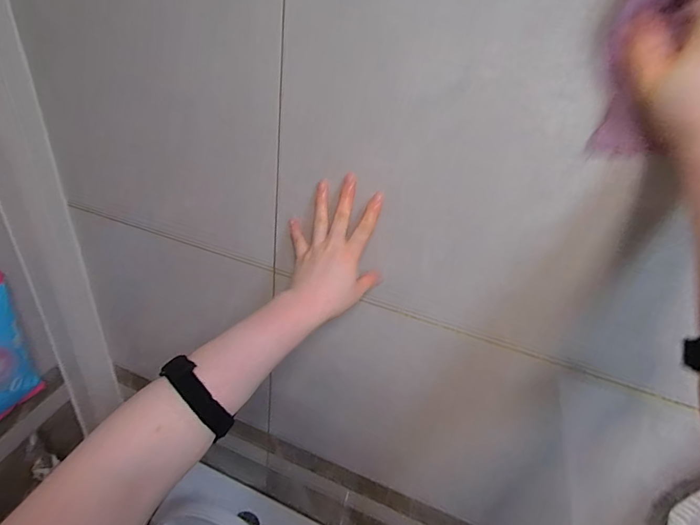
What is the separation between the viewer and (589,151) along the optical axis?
0.40m

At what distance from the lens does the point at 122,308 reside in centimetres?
88.2

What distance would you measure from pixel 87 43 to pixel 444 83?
0.57 metres

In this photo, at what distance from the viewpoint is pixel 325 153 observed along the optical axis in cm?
48.7

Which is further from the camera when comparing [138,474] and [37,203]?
[37,203]

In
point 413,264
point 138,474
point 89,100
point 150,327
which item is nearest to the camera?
point 138,474

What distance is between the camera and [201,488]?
884 millimetres

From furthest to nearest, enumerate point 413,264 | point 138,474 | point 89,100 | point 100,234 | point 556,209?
point 100,234
point 89,100
point 413,264
point 556,209
point 138,474

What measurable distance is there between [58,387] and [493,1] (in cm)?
109.7

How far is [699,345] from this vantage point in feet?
0.95

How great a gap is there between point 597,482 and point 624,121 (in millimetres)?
706

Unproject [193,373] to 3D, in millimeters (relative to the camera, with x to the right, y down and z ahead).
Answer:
(-138, 97, 350)

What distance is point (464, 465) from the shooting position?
706 millimetres

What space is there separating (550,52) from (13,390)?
3.298 feet

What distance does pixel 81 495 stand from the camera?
0.920 ft

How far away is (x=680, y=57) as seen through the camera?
1.084ft

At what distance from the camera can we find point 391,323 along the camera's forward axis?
22.96 inches

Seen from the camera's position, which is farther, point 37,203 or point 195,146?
point 195,146

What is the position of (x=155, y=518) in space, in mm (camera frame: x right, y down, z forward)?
(-397, 521, 807)

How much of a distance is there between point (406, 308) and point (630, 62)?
1.132 feet

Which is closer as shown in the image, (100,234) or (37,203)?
(37,203)

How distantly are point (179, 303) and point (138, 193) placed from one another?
1.018 ft

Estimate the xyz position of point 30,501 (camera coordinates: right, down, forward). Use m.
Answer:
(-0.219, 0.164, 0.264)
